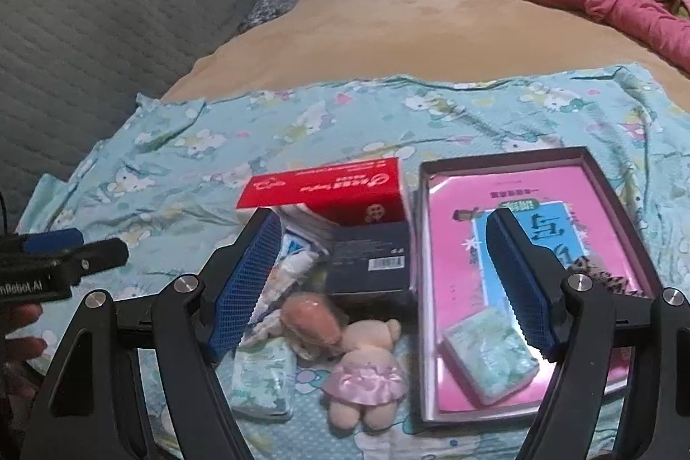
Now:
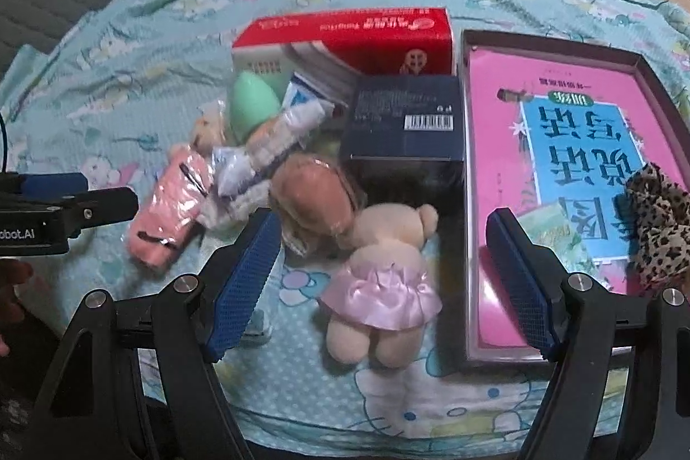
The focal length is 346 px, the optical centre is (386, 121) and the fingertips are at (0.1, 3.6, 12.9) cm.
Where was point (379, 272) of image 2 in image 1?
[360, 368]
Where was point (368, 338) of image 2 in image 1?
[358, 412]
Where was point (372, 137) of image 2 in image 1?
[347, 277]
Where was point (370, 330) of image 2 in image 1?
[358, 406]
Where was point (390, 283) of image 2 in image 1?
[368, 375]
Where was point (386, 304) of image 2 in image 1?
[366, 389]
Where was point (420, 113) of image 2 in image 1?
[380, 257]
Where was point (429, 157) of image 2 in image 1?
[388, 290]
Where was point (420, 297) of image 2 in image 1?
[390, 382]
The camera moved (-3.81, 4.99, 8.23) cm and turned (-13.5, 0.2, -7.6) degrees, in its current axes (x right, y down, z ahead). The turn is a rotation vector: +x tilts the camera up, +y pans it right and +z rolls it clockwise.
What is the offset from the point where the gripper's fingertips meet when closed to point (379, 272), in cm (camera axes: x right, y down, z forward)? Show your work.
Same point in image 1: (360, 368)
Lens distortion: too large to triangulate
Depth by eye ≈ 17.0 cm
Right of the camera ≈ -0.4 cm
Down from the camera ≈ 7.9 cm
Offset = (right, down, depth) - fingertips = (-0.4, 7.9, 17.0) - (0.1, 3.6, 12.9) = (-0.5, 4.3, 4.1) cm
Between the fingers? no
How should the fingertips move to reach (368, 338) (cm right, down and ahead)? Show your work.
Same point in image 1: (358, 412)
Lens distortion: too large to triangulate
Depth by eye ≈ 15.2 cm
Right of the camera ≈ -0.9 cm
Down from the camera ≈ 11.1 cm
Offset = (right, down, depth) - fingertips = (-0.9, 11.1, 15.2) - (0.1, 3.6, 12.9) = (-1.0, 7.5, 2.3) cm
Between the fingers? no
